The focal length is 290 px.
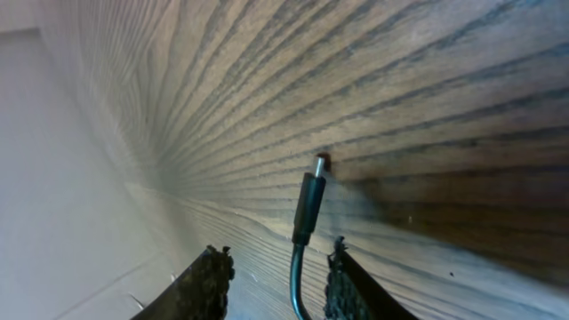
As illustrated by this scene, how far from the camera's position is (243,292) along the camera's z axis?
0.30 metres

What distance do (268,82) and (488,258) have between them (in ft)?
0.29

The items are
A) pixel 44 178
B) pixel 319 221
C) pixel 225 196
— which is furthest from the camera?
pixel 44 178

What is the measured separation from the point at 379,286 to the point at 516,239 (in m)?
0.04

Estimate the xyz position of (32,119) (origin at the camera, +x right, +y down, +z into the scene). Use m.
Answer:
(-0.575, -0.091, 0.659)

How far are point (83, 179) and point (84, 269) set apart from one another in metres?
0.22

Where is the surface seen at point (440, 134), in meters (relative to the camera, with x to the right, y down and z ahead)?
(0.039, -0.006, 0.070)

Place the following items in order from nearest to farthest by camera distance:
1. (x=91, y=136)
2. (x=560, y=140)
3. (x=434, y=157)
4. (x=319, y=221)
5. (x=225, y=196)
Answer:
1. (x=560, y=140)
2. (x=434, y=157)
3. (x=319, y=221)
4. (x=225, y=196)
5. (x=91, y=136)

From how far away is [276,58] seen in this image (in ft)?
0.33

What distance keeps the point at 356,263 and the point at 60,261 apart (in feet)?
2.73

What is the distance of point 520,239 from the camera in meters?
0.07

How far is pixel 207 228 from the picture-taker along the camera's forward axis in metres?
0.29

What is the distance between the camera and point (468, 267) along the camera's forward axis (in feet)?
0.27

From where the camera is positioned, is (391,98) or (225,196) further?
(225,196)

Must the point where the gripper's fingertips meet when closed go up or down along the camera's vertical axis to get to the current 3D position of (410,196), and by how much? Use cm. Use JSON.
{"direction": "up", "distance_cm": 2.4}

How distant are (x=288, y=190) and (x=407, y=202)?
0.06 meters

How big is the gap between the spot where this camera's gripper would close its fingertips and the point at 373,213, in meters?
0.04

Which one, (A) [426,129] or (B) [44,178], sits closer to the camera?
(A) [426,129]

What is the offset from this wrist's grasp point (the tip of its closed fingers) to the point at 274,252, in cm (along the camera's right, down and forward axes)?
(-0.5, 2.4, 8.9)

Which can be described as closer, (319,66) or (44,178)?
(319,66)

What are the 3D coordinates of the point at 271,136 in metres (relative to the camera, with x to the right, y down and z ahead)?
(-0.004, -0.010, 0.125)

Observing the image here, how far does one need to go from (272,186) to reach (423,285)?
0.08 m

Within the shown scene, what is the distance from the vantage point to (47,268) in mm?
660

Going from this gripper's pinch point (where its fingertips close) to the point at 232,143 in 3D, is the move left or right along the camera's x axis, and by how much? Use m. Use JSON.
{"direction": "left", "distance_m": 0.027}

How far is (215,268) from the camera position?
0.08 m

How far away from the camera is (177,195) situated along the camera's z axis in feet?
1.05

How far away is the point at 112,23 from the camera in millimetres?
218
